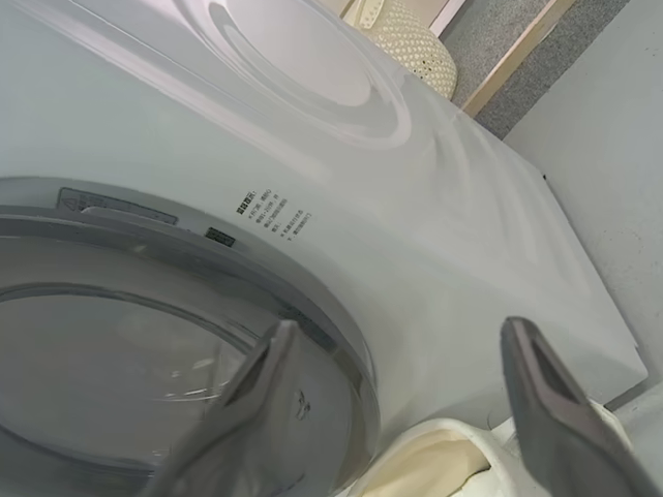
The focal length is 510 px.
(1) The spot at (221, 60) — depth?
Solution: 40.1 centimetres.
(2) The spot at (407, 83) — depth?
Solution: 66.6 centimetres.
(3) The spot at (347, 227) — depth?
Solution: 38.7 centimetres.
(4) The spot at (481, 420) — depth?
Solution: 53.8 centimetres.
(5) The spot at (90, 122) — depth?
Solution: 34.4 centimetres.
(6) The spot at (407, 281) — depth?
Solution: 42.0 centimetres.
